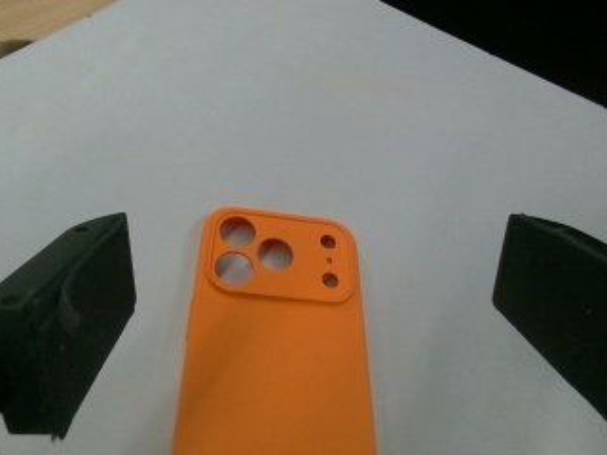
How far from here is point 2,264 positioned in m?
0.167

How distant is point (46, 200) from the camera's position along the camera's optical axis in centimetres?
18.9

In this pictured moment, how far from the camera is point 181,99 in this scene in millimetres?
247

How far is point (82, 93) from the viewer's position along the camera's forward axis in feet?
0.757

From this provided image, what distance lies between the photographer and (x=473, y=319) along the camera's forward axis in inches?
8.32

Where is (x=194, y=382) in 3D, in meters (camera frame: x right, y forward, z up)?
(-0.041, 0.152, -0.058)

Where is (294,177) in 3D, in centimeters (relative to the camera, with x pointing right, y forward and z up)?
(-0.5, 23.4, 2.8)

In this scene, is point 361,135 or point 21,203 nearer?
point 21,203

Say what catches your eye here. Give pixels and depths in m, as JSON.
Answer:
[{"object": "smooth orange phone case", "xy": [277, 332], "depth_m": 0.171}]

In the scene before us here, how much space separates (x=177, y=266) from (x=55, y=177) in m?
0.079

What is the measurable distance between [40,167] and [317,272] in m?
0.148

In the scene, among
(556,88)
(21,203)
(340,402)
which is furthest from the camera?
(556,88)

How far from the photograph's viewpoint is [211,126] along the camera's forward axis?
24.1 cm

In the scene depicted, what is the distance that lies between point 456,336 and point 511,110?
0.199 m

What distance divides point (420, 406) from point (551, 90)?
0.295 metres

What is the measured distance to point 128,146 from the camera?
0.218 metres

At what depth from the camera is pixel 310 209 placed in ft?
0.735

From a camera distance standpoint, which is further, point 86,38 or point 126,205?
point 86,38
